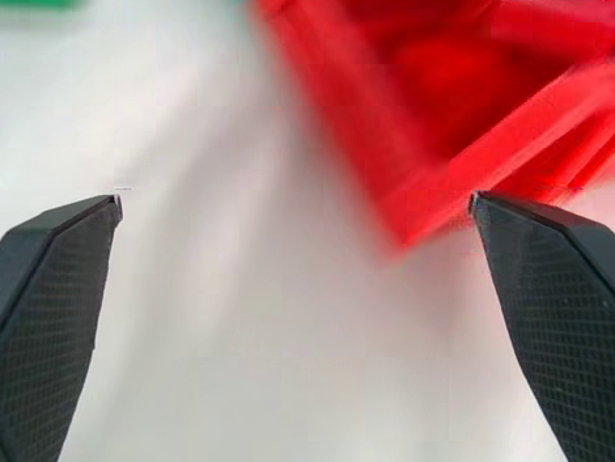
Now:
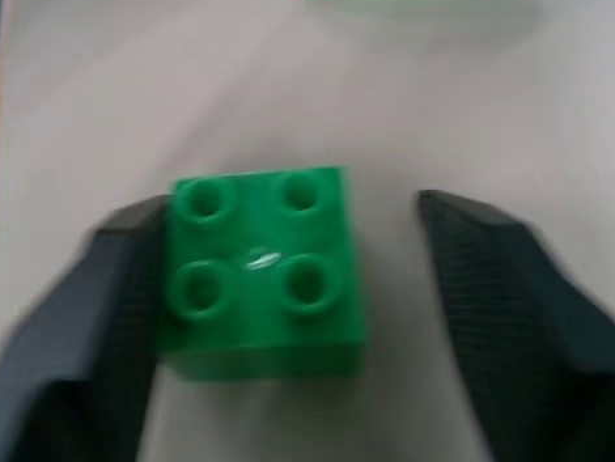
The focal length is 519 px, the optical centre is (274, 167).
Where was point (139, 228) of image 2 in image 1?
on the gripper
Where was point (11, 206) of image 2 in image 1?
out of view
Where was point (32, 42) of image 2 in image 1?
out of view
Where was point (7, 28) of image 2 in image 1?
out of view
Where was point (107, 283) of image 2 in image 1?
on the gripper
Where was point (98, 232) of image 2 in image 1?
on the gripper
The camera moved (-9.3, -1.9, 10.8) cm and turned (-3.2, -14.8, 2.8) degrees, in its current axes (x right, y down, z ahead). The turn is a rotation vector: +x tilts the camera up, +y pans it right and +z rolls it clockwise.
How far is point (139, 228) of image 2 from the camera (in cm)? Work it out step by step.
Match in image 1: it moves with the camera, so can't triangulate
Depth by eye: about 8.2 cm
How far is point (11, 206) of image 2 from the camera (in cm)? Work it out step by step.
Match in image 1: out of view, so can't triangulate
Depth by eye: about 11.6 cm
